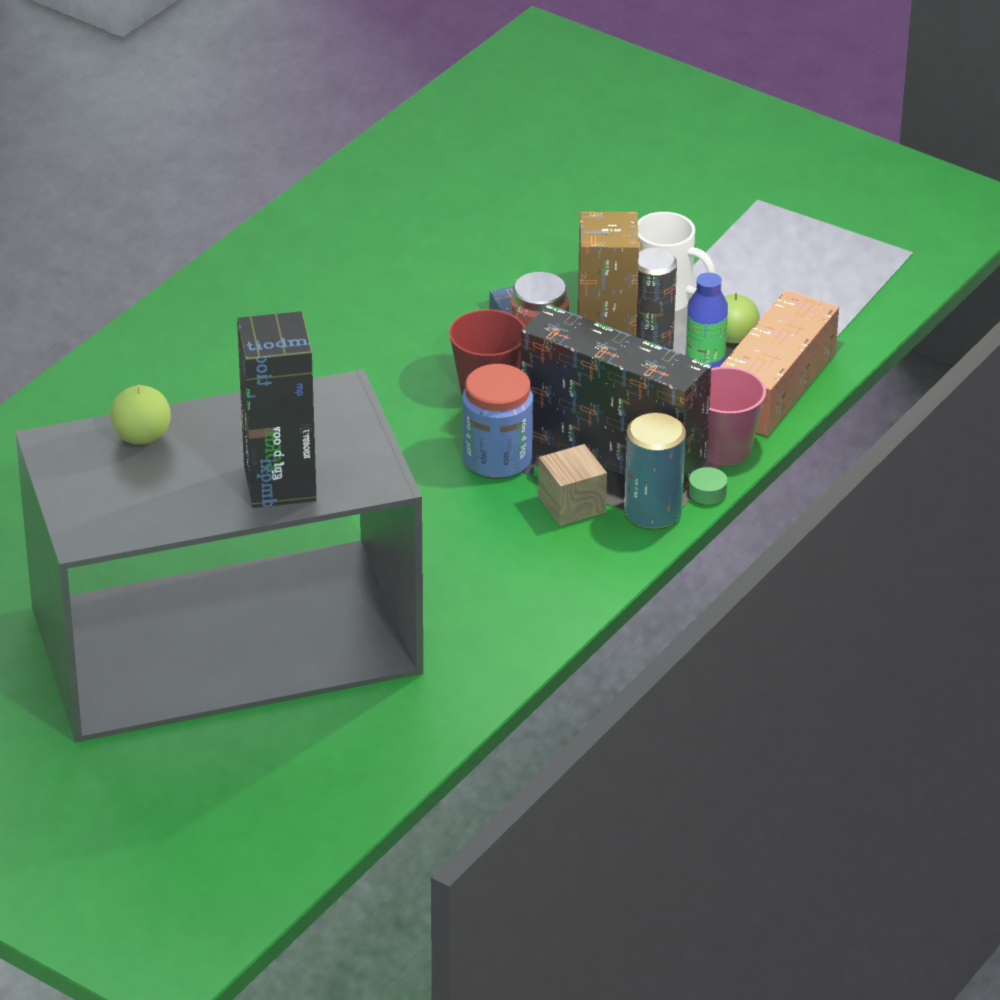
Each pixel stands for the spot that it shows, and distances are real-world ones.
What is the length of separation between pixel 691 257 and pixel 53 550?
1049mm

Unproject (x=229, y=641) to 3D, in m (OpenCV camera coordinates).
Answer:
(-0.297, 0.155, 4.152)

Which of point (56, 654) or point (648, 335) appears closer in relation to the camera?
point (56, 654)

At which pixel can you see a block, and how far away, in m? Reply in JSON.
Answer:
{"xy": [572, 484], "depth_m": 4.288}

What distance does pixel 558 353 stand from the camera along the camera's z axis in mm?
4341

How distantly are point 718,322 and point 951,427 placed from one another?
26.40 inches

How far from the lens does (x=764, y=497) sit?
5.357 metres

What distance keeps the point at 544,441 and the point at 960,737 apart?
1.969 ft

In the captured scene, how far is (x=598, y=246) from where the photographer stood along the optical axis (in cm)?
438.2

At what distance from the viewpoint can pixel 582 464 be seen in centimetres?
431.3

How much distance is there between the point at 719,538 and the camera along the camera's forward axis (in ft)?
17.340

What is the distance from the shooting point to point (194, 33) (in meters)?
6.303

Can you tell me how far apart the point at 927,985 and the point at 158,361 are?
1185mm

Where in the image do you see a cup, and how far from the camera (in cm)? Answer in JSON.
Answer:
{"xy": [733, 414], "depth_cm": 434.3}

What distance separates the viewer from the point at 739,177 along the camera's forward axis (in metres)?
4.874

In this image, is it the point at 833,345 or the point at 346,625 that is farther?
the point at 833,345

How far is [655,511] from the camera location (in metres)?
4.294

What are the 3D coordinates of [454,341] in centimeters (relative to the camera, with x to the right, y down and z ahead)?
(-5.4, -18.6, 444.9)
